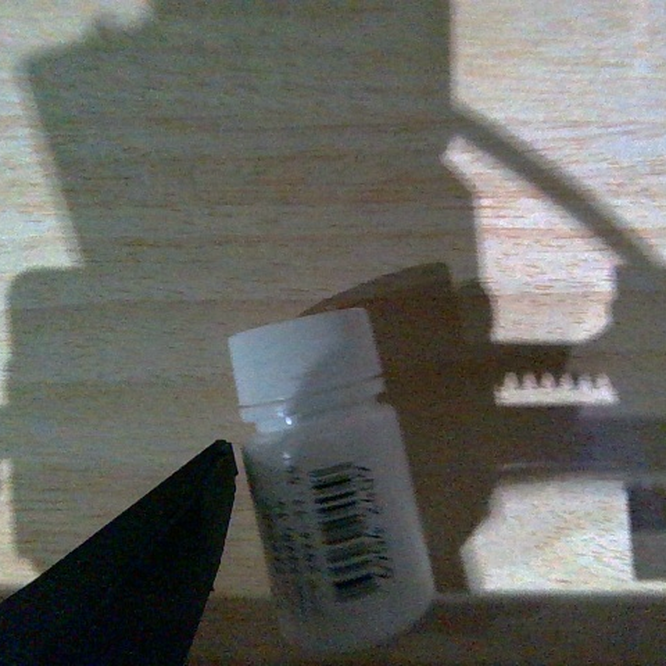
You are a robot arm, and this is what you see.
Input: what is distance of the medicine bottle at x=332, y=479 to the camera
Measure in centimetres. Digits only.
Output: 8.5
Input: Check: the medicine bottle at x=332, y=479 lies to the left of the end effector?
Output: yes
